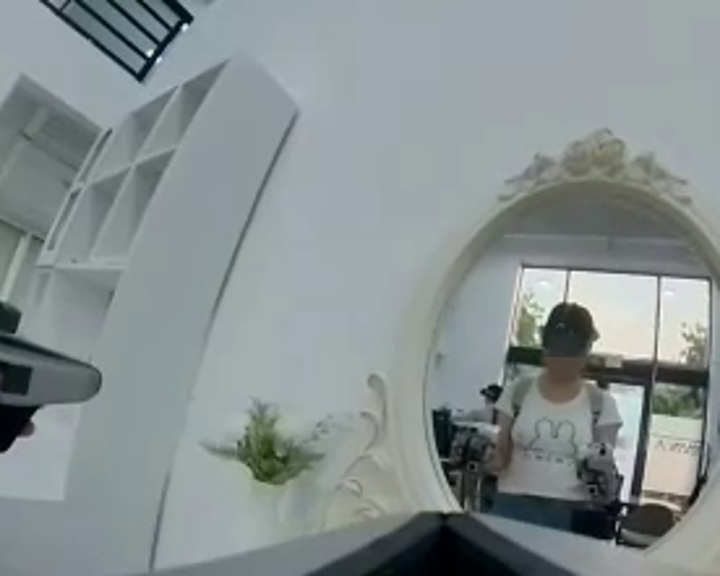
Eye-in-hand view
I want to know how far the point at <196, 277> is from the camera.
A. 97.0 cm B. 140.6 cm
A
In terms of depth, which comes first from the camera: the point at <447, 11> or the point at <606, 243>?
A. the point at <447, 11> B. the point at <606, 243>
B
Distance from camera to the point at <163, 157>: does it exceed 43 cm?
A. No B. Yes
B
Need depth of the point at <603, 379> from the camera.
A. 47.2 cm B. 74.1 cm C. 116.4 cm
A
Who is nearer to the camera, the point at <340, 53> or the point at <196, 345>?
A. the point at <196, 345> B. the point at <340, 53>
A
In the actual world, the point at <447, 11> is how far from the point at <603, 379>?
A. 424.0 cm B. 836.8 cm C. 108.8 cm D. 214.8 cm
C
